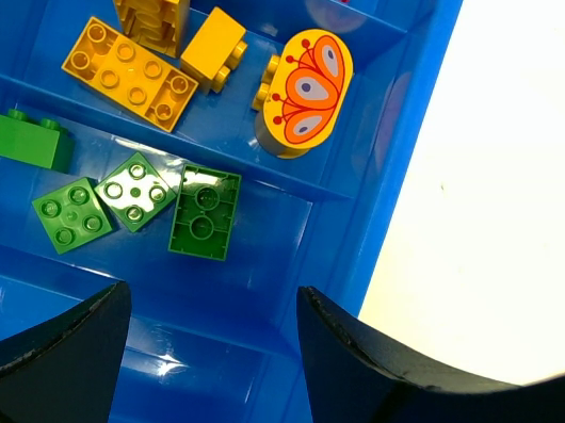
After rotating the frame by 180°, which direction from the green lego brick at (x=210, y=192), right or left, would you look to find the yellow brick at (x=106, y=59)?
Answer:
Right.
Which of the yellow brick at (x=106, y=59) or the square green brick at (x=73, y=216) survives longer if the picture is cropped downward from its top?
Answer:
The square green brick.
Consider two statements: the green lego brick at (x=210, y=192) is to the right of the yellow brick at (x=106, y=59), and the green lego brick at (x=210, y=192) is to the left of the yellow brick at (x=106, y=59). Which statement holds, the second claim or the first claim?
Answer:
The first claim.
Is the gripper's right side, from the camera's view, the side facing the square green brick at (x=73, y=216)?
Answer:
No.
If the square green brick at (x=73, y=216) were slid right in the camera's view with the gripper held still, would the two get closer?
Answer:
Yes.
